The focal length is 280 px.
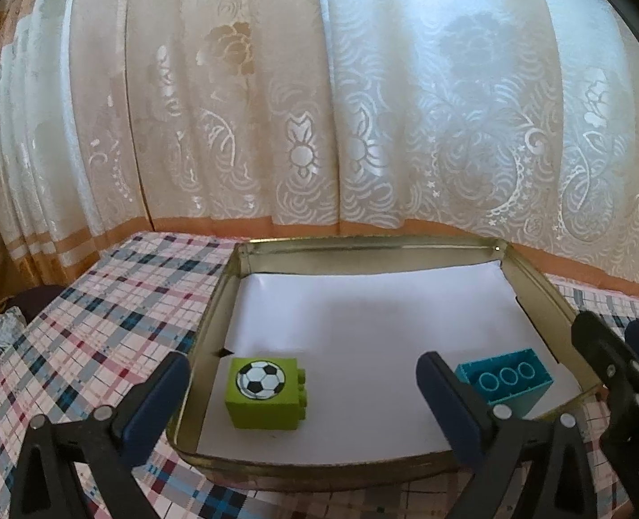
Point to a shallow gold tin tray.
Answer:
(214, 328)

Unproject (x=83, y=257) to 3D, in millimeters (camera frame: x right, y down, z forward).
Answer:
(-521, -15, 441)

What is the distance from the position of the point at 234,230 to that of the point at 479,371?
335 millimetres

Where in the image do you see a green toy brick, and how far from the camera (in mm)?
(265, 393), 126 mm

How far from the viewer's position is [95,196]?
0.351m

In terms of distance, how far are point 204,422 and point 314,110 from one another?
289 mm

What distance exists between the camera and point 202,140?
1.001 feet

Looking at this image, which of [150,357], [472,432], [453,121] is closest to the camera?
[472,432]

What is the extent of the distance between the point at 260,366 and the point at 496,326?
8.17 inches

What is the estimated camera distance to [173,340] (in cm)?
20.6

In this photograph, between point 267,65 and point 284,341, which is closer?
point 284,341

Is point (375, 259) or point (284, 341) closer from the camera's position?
point (284, 341)

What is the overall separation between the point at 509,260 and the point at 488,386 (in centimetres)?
18.3

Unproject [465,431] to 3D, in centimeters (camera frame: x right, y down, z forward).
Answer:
(4.4, 5.0, 6.1)

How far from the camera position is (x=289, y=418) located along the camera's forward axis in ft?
0.423

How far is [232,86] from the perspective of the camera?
26.5 cm

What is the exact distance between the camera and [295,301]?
0.783ft

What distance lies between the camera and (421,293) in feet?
0.821

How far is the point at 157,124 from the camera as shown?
0.969ft

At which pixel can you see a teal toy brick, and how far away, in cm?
(507, 380), 12.2 cm
